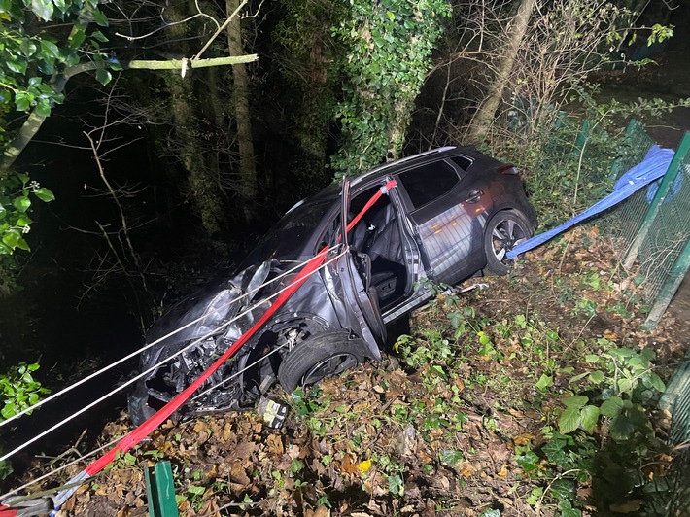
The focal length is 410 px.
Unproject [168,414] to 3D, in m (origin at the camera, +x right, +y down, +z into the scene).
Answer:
(-1.29, 1.14, 3.00)

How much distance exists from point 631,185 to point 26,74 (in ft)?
18.4

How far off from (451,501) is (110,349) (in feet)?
20.3

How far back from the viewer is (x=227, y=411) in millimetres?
3809

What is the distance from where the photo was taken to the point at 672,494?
2.36 metres

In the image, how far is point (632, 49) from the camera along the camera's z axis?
1468 centimetres

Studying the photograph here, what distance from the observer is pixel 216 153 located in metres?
8.16

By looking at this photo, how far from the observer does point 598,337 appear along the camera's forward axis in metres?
4.02

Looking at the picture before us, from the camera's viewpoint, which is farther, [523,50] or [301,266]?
[523,50]

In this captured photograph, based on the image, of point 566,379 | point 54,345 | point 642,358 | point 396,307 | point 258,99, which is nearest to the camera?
point 642,358

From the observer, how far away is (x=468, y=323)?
171 inches

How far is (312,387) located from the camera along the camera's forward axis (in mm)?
4059

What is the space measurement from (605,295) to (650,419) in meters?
1.75

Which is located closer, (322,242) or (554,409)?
(554,409)

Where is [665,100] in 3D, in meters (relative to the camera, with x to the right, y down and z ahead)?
(8.05, -3.97, 10.34)

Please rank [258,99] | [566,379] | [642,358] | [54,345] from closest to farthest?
[642,358] → [566,379] → [54,345] → [258,99]

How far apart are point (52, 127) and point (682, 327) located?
813 cm

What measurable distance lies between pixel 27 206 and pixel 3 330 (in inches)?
141

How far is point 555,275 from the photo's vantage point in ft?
16.4

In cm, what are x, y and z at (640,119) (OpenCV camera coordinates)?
(646, -305, 898)

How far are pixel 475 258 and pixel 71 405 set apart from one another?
18.8ft

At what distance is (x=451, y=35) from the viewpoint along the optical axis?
750 centimetres

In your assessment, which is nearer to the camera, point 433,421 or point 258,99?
point 433,421
